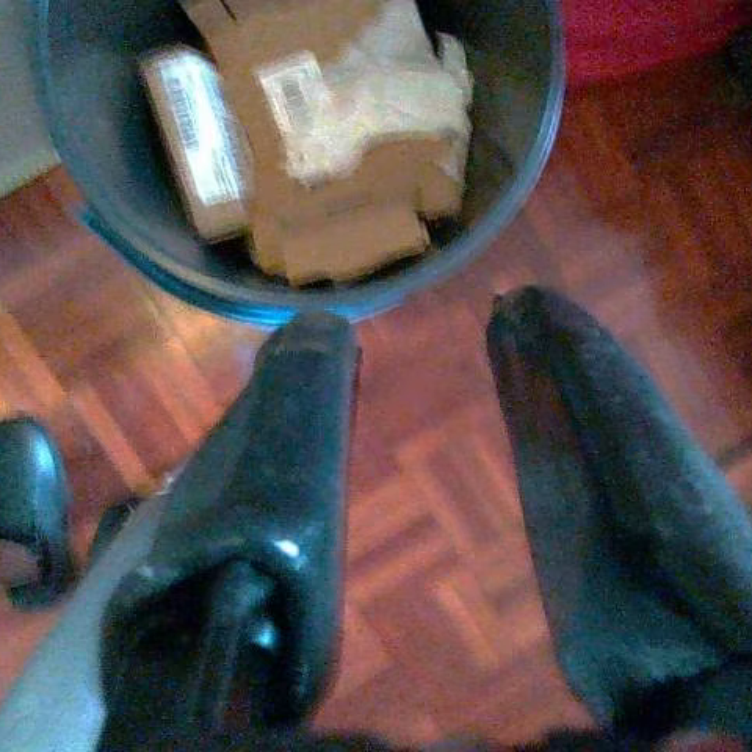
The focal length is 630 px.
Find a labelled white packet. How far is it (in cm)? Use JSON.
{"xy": [195, 143], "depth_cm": 43.8}
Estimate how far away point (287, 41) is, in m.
0.45
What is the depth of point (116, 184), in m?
0.38
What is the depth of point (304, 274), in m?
0.40
